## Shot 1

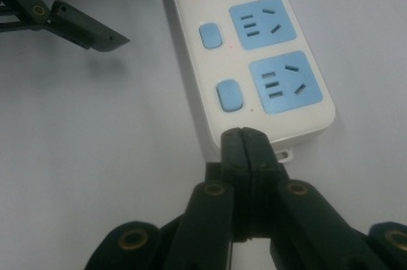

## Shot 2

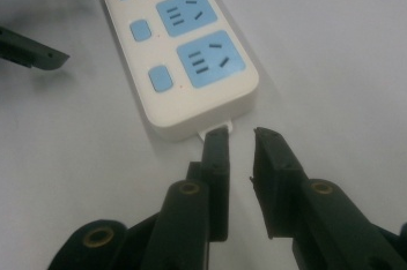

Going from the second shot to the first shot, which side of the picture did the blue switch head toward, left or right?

right

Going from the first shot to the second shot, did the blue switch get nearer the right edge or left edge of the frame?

left edge

